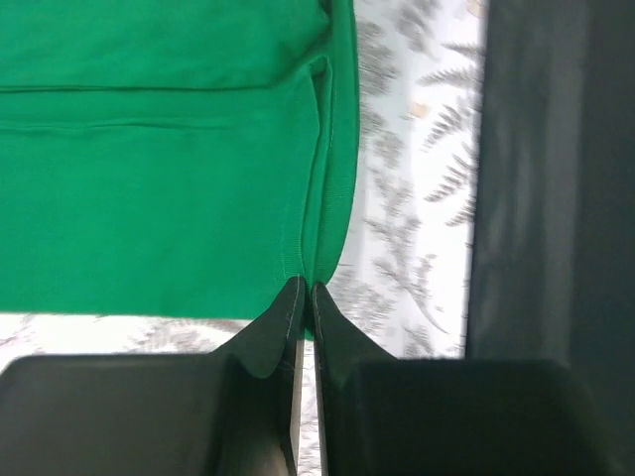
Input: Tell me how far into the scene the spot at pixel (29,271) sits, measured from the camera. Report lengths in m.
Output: 0.232 m
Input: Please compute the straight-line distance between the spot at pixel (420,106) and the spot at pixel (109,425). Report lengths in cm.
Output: 24.5 cm
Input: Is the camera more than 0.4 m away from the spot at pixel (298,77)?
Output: no
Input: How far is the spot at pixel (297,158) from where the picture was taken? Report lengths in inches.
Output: 9.0 in
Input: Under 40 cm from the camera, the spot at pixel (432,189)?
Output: yes
